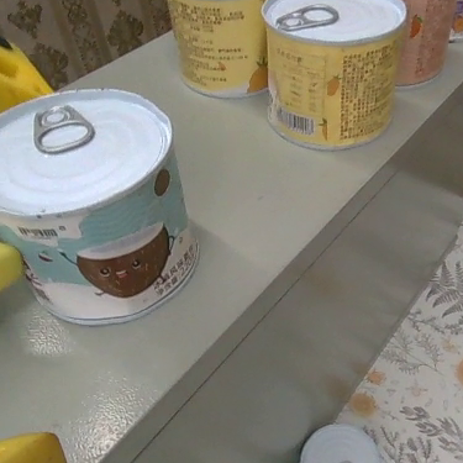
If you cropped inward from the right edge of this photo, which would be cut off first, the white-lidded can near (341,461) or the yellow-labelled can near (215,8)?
the white-lidded can
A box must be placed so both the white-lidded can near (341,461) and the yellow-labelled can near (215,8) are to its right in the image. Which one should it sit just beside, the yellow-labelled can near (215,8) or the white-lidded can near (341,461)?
the yellow-labelled can
